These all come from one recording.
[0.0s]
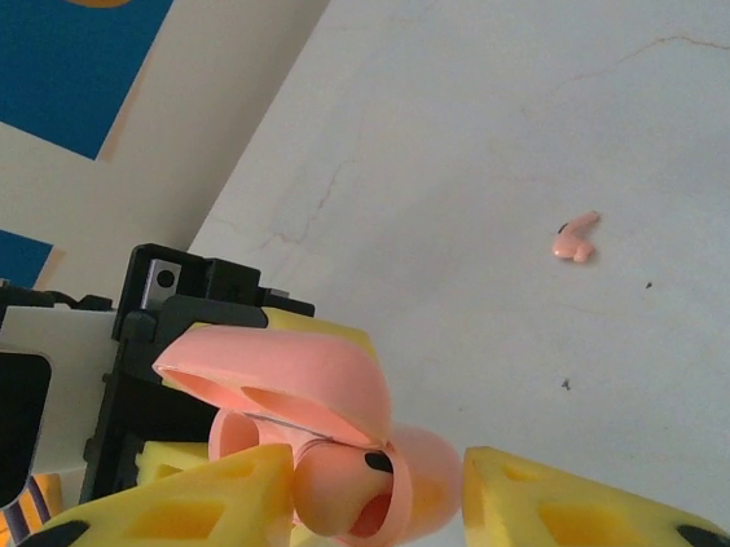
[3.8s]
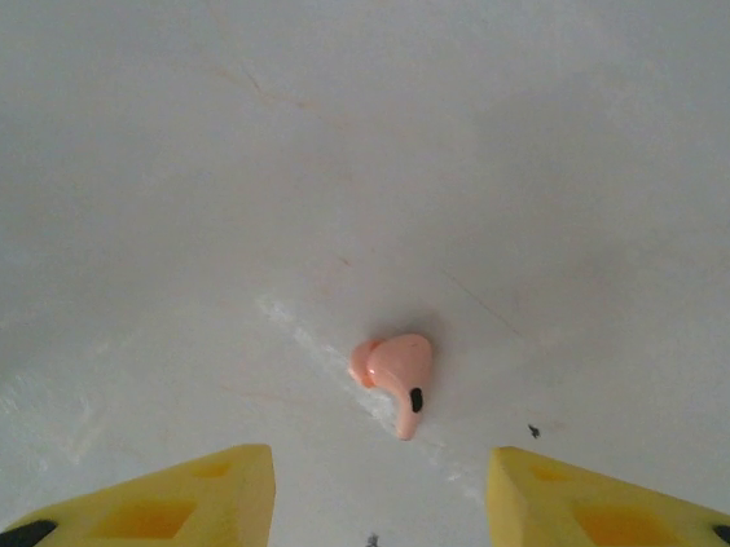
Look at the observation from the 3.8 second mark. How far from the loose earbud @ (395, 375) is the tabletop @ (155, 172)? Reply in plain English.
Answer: Somewhere around 91 mm.
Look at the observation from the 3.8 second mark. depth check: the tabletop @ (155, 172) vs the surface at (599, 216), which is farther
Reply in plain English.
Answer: The tabletop @ (155, 172) is further away.
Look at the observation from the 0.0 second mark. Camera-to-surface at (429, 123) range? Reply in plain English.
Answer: It's about 415 mm away.
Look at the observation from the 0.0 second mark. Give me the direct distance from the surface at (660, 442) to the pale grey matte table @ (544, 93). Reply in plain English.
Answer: My estimate is 231 mm.
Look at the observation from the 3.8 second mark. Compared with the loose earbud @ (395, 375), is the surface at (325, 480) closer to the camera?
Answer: no
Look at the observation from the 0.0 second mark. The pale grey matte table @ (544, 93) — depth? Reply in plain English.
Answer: It's about 345 mm away.
